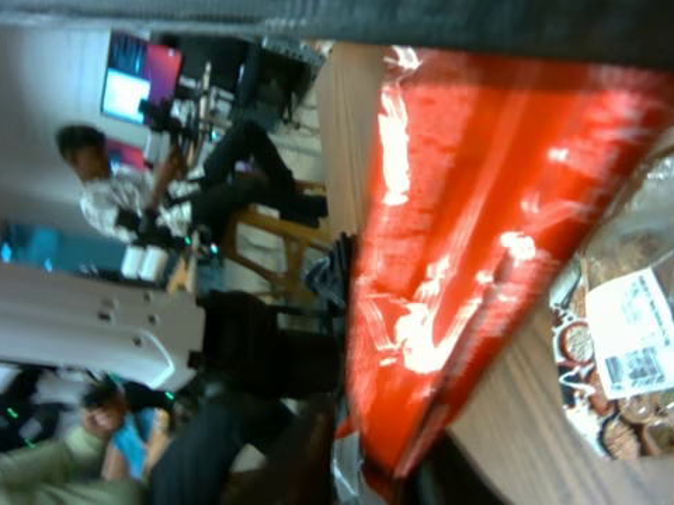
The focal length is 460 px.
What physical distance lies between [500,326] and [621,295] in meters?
0.166

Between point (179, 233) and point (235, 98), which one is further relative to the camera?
point (235, 98)

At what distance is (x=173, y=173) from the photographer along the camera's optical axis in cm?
213.5

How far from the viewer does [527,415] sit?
10.21 inches

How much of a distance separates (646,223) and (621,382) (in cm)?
7.5

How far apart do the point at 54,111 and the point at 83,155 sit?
1656 mm

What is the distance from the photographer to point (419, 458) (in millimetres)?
66

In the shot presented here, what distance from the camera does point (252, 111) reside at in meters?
3.325

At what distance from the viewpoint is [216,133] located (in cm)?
241.6

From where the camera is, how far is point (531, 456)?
250 millimetres

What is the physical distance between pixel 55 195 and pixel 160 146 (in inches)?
70.25

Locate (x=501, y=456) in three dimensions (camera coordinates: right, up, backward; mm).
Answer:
(101, -125, -270)

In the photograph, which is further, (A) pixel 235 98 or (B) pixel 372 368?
(A) pixel 235 98

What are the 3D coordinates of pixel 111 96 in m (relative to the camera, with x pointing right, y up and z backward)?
(-1.263, 0.883, -2.657)

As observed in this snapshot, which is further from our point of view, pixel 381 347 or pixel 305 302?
pixel 305 302

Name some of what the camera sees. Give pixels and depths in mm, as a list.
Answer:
- seated person (106, 197): 1932 mm

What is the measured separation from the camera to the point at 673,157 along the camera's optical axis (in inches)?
8.01

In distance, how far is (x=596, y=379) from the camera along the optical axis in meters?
0.200
